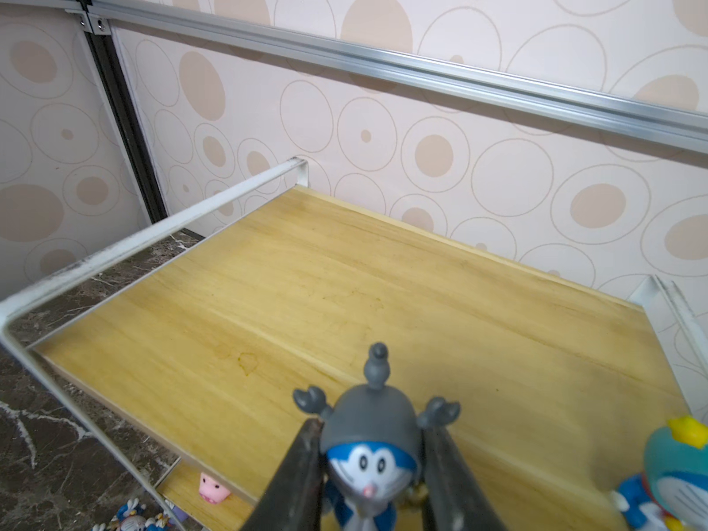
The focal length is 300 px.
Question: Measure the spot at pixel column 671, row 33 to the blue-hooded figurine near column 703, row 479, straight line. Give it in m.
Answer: 0.382 m.

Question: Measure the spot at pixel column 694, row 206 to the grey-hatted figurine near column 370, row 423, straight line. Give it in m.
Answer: 0.469 m.

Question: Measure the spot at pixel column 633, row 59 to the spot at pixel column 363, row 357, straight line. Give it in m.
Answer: 0.396 m.

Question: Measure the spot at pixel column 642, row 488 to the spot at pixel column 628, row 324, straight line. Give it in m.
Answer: 0.116 m.

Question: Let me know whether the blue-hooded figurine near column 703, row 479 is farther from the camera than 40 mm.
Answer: Yes.

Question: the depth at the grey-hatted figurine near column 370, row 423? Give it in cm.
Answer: 7.8 cm.

